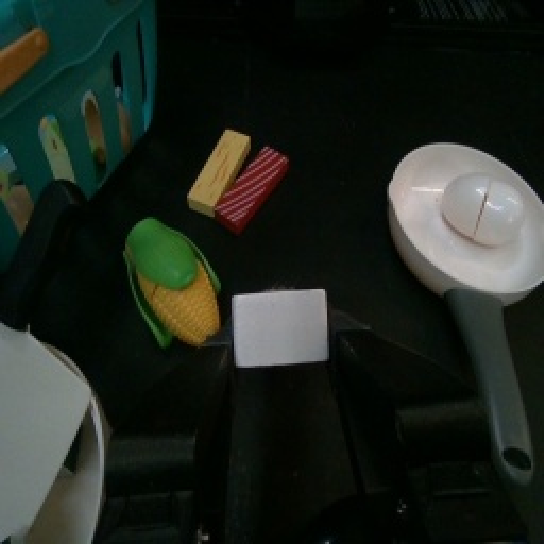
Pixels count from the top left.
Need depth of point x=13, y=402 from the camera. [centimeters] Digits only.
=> 13.6
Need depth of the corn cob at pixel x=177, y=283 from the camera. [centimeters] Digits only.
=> 19.0
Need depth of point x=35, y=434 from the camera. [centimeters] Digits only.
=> 13.6
